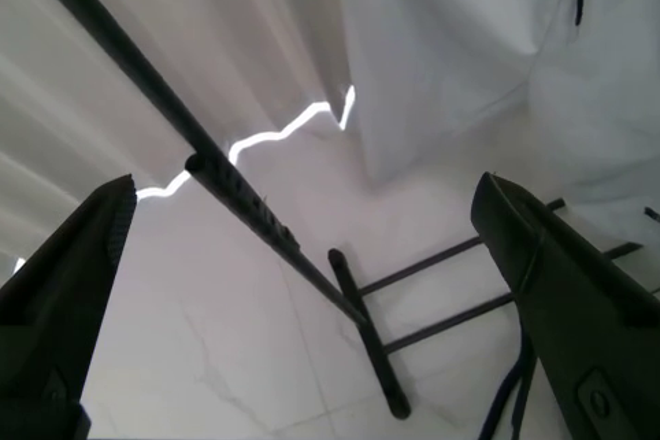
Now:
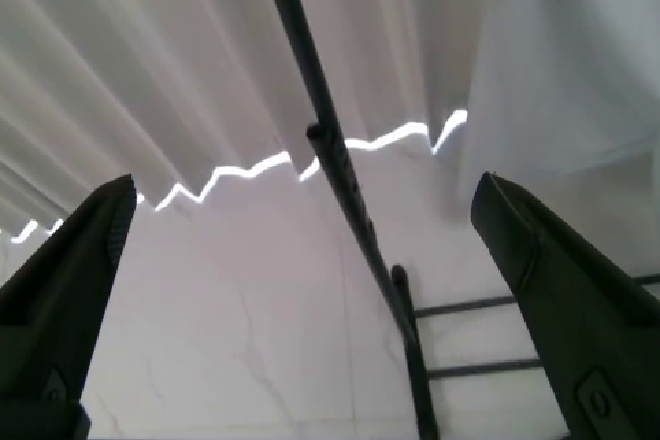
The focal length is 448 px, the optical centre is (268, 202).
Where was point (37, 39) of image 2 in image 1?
out of view
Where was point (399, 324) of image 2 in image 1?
[344, 310]
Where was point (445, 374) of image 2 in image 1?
[401, 345]
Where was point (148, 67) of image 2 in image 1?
[26, 110]
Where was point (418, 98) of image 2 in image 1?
[312, 79]
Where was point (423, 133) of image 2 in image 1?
[328, 111]
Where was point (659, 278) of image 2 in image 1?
[561, 203]
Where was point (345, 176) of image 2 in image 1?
[240, 196]
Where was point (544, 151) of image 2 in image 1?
[435, 116]
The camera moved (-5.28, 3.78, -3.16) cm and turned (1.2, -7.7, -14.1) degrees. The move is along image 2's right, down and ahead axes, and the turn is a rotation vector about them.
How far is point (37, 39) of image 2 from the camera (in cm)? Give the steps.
In image 1: out of view, so can't triangulate
Depth by eye ≈ 107.9 cm
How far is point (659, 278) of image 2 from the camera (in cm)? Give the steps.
In image 1: (561, 203)
Lens distortion: small
Without the rotation = (561, 203) rotated by (-1.2, 7.7, 14.1) degrees = (644, 300)
Parallax in y = 300 − 278 = 22 px
Pixels from centre = 300 − 202 = 98 px
Depth = (focal length × move down − pixels from centre × move ahead) ÷ parallax = (448 × 3.78 − 98 × (-3.16)) ÷ 22 = (1693.44 − (-309.68)) ÷ 22 = 2003.12 ÷ 22 = 91.1 cm
